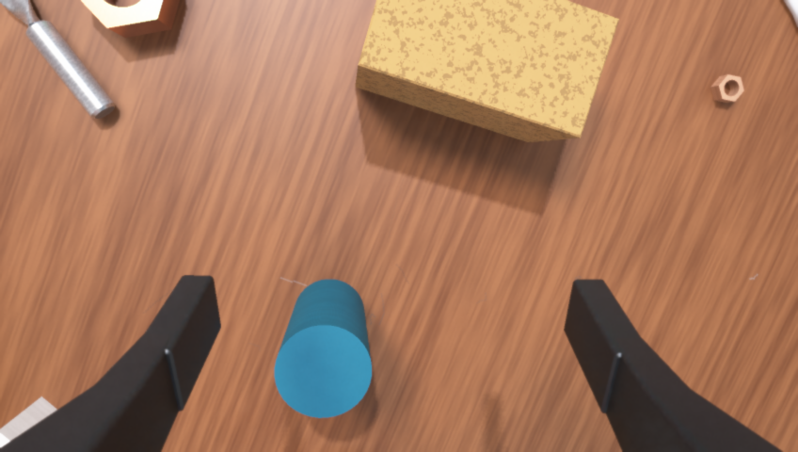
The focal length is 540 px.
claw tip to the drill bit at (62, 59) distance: 0.210 metres
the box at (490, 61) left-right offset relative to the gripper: right by 0.039 metres
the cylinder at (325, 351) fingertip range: 0.076 metres
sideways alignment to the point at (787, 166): right by 0.221 metres
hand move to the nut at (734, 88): right by 0.184 metres / up by 0.018 metres / forward by 0.173 metres
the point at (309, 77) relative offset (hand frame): left by 0.042 metres / up by 0.027 metres / forward by 0.159 metres
